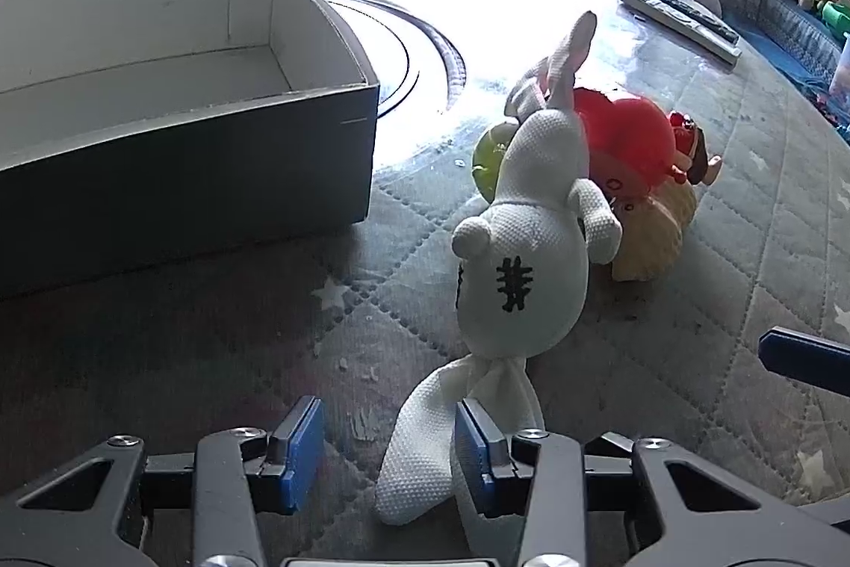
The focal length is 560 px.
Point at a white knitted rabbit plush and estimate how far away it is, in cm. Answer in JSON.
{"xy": [526, 258], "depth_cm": 18.4}
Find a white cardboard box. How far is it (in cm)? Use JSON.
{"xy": [227, 133], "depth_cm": 18.5}
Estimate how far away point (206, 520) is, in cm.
7.2
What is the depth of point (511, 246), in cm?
18.7
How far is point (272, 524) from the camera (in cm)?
16.3
